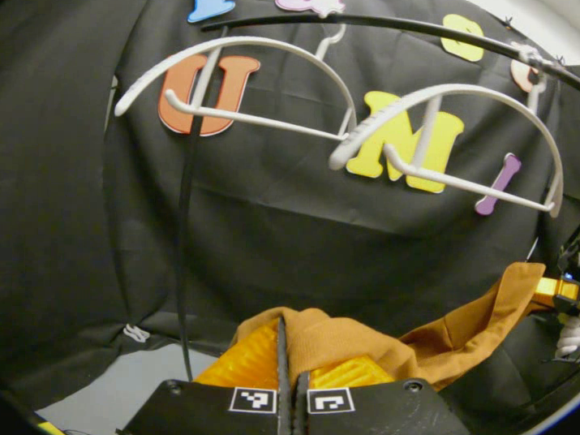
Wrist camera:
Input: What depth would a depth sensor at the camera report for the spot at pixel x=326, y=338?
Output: 110 mm
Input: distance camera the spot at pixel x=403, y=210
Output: 696 mm
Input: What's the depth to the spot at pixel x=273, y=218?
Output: 716 mm
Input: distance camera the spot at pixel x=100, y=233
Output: 690 mm
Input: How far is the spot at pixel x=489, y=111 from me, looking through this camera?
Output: 580 mm
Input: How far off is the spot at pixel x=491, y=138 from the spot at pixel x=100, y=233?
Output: 1321 mm
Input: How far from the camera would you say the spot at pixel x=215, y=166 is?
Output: 671 mm
